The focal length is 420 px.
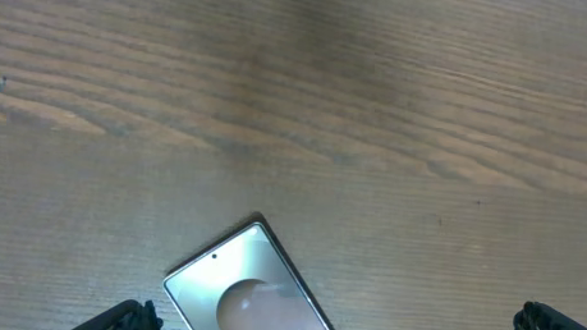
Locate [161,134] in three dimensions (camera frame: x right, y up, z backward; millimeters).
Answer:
(-92, 21, -305)

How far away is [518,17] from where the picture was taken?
359 mm

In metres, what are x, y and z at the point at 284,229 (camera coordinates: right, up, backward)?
(-0.006, -0.048, -0.307)

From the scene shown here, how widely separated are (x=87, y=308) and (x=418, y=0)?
1.124 ft

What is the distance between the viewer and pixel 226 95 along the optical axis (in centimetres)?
31.5

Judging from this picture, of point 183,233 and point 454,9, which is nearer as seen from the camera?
point 183,233

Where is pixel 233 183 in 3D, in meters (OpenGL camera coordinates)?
(-0.042, -0.014, -0.307)

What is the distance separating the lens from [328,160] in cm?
31.8

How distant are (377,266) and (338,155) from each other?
91mm

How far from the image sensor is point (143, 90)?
30.8 cm

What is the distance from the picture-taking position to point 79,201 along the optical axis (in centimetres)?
29.2

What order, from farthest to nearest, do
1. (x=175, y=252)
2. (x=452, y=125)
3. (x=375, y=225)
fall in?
(x=452, y=125)
(x=375, y=225)
(x=175, y=252)

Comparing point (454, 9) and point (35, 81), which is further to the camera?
point (454, 9)

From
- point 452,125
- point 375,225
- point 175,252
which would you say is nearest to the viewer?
point 175,252

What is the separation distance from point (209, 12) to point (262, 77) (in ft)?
0.205

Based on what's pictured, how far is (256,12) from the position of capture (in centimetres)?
32.7

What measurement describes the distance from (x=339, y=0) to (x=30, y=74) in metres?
0.229

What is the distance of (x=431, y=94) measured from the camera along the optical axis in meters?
0.337

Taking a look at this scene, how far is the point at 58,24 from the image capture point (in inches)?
12.09

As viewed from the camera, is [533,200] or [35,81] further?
[533,200]

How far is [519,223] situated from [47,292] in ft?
1.164

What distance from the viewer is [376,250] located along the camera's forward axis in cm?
31.3

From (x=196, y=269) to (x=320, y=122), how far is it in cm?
13.9
